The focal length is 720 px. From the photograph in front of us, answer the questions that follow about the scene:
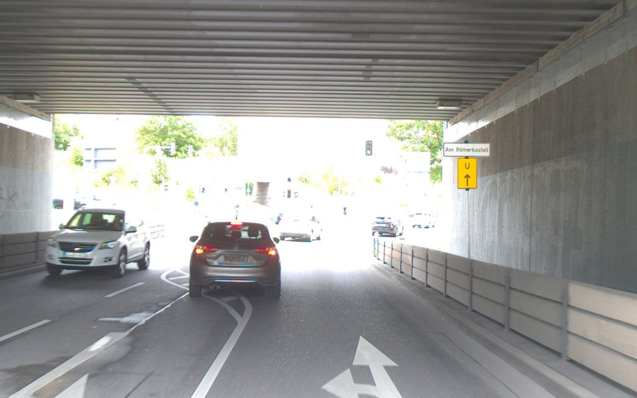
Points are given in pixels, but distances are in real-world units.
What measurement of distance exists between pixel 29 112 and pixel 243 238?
14215mm

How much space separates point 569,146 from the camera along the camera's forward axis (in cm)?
1410

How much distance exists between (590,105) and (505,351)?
645 cm

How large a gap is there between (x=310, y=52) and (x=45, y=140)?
13.7 meters

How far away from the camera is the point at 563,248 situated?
14.3 metres

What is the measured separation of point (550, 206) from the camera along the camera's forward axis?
1518 cm

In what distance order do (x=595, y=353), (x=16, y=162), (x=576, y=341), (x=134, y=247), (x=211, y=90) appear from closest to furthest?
(x=595, y=353)
(x=576, y=341)
(x=134, y=247)
(x=211, y=90)
(x=16, y=162)

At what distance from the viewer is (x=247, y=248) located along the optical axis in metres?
13.0

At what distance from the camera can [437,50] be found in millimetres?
15592

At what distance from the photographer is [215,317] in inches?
434

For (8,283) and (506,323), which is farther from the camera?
(8,283)

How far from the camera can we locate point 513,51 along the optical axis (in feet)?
51.1

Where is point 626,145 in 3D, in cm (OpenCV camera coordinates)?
(492, -82, 1169)

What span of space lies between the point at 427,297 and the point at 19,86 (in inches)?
515

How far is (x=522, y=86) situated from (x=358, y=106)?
6.80m

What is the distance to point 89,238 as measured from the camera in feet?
56.4

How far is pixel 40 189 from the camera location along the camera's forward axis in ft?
82.1

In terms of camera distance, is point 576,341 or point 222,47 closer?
point 576,341

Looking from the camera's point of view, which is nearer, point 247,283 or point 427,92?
point 247,283

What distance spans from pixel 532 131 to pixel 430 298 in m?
5.13

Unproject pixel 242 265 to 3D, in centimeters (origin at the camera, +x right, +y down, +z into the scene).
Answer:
(-138, 114, 1285)

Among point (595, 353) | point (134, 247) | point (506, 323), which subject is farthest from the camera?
point (134, 247)

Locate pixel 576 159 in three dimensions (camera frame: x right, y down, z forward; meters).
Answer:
(4.88, -0.70, 13.77)
